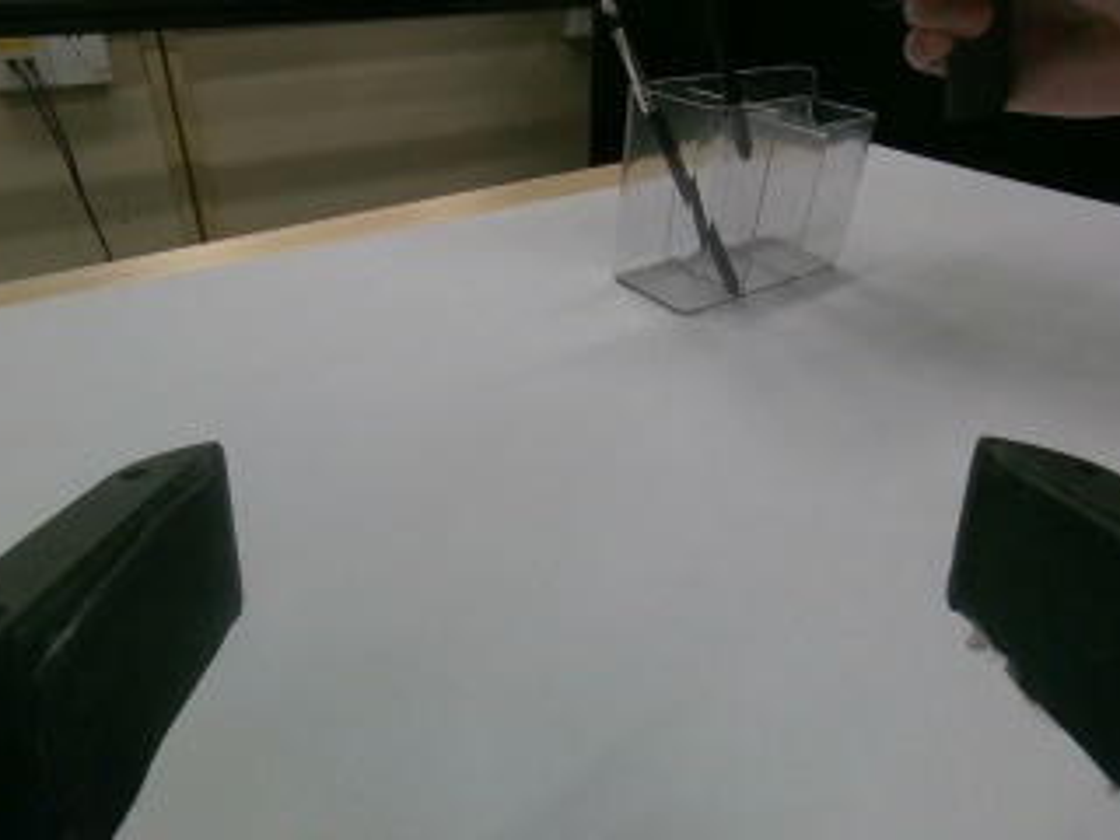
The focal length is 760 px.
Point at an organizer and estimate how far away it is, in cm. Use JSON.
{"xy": [747, 187], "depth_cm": 35.9}
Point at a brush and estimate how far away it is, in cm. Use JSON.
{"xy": [677, 159], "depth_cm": 35.3}
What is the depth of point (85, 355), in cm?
33.6
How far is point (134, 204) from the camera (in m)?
1.35
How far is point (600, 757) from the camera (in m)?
0.18
